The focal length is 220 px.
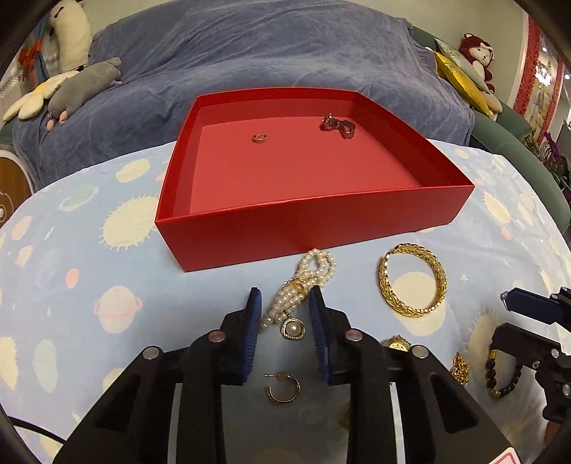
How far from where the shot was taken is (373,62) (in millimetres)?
776

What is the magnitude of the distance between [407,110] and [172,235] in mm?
943

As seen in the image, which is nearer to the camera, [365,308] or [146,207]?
[365,308]

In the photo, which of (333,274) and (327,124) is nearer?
(333,274)

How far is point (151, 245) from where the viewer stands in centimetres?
14.7

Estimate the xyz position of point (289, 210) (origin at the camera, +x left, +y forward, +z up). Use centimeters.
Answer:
(-0.1, 11.3, 1.5)

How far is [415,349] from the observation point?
6.6cm

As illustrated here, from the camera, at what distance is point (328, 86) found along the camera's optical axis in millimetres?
603

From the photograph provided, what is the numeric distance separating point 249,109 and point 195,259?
0.801ft

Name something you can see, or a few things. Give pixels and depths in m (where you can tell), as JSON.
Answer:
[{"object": "hoop earring", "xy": [282, 387]}, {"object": "blue-covered sofa", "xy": [271, 54], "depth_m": 0.724}, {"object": "pearl earring", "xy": [293, 329], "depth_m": 0.118}, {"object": "red open box", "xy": [314, 228], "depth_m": 0.131}, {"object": "small gold ring", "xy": [259, 138]}, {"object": "rose-coloured watch band", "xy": [337, 125]}]

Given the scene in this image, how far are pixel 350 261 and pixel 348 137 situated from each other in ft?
0.623

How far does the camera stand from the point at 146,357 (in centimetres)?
6.0

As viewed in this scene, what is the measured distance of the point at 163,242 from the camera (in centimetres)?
14.9

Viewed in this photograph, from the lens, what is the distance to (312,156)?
0.748 feet

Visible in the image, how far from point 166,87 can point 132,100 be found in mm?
126

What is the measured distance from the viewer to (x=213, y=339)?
7.6cm

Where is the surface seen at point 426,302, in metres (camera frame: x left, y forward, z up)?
(-0.099, 0.130, -0.045)

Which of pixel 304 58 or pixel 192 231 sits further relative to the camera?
pixel 304 58
